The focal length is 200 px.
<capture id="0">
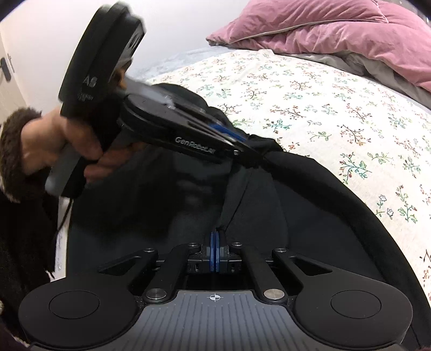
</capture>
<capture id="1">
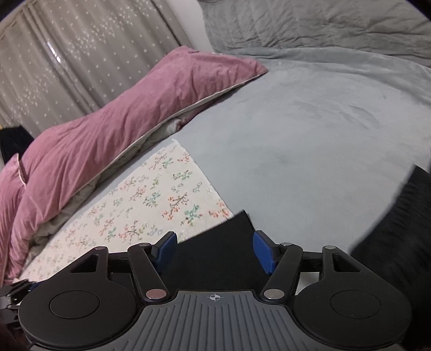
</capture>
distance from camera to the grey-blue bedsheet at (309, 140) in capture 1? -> 30.7 cm
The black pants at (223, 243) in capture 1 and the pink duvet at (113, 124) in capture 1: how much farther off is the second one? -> 30.4 cm
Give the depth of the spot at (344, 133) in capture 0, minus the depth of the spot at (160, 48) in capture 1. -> -148.1 cm
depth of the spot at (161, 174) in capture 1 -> 44.7 cm
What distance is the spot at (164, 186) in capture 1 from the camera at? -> 41.0 cm
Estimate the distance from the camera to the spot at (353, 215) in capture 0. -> 15.0 cm
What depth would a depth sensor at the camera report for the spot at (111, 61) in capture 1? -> 161.4 cm
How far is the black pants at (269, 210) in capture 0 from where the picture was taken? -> 16.1 cm
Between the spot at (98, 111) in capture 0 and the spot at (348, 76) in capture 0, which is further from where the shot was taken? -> the spot at (348, 76) in capture 0
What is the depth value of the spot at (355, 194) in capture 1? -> 20.7 cm
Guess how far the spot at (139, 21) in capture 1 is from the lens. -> 147.6 cm
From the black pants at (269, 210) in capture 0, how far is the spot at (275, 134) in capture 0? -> 14.7 cm
